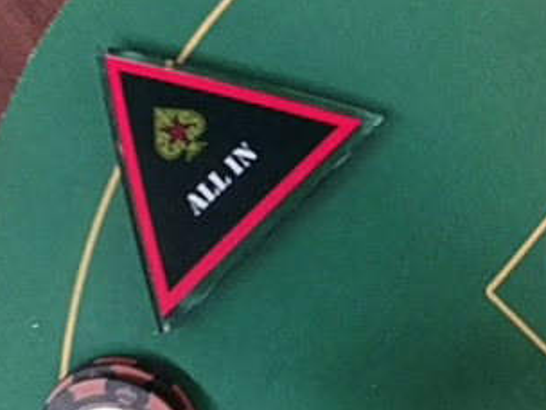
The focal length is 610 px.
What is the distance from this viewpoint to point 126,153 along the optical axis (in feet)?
0.441

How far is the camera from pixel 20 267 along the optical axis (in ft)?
0.471

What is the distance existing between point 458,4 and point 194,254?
3.54 inches

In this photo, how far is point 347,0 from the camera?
0.146 metres

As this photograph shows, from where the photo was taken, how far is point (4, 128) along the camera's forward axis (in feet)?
0.482

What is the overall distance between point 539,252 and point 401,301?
3.7 centimetres

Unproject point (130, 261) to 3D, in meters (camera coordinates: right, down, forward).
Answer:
(-0.034, 0.013, 0.142)

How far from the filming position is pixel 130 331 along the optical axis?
141 mm

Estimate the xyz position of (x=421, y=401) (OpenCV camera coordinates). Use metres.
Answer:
(0.035, 0.046, 0.136)

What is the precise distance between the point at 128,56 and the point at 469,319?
0.331 ft

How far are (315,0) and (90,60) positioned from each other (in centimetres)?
5.8

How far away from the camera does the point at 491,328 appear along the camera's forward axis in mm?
137

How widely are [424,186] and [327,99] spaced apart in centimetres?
3.1

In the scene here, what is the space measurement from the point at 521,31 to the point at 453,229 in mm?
55

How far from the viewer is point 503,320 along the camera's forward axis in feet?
0.450

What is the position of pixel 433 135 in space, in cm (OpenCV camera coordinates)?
(3.8, -1.7, 14.2)

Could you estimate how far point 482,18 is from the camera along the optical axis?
144 mm

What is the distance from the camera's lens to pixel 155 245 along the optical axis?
0.132m
